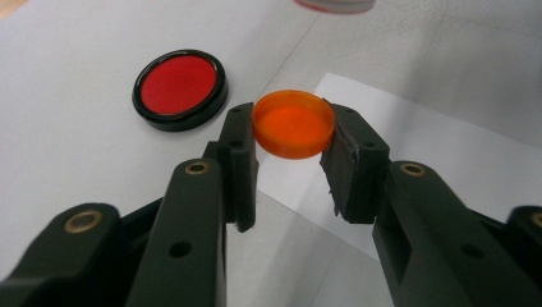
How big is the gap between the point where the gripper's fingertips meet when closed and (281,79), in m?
0.112

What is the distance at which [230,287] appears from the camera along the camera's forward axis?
0.142 meters

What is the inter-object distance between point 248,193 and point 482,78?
0.644 feet

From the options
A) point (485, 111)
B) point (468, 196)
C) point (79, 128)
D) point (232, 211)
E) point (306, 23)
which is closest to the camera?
point (232, 211)

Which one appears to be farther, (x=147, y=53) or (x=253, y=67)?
(x=147, y=53)

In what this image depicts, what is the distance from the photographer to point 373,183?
83 millimetres

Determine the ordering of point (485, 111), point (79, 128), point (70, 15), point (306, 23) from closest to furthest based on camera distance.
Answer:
point (485, 111) < point (79, 128) < point (306, 23) < point (70, 15)

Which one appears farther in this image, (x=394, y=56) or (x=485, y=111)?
(x=394, y=56)

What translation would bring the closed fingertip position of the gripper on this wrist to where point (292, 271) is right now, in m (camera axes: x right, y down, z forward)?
(0.006, 0.066, 0.036)

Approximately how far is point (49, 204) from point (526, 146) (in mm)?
295

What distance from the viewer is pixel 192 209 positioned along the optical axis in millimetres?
62

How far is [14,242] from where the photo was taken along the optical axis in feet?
0.545

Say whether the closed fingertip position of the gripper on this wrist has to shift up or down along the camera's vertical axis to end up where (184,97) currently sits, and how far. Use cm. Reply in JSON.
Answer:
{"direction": "up", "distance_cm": 3.4}

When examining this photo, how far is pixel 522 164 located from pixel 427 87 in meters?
0.071

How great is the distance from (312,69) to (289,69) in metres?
0.017

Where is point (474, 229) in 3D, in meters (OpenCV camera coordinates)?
(0.042, 0.016, 0.057)

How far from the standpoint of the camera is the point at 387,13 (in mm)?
231

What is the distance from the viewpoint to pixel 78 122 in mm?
207

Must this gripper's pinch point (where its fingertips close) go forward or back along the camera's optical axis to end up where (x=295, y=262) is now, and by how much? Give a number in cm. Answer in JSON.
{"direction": "forward", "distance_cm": 3.7}

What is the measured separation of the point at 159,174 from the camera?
0.179 meters

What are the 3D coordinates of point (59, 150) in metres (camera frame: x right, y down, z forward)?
(-0.151, -0.002, 0.196)

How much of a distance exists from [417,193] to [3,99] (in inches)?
12.14

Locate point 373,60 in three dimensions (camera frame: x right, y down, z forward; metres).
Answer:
(0.077, -0.070, 0.207)

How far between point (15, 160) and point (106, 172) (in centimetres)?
7.3

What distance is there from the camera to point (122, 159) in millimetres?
188

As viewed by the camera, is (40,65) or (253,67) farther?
(40,65)

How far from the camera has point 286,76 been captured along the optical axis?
0.209 metres
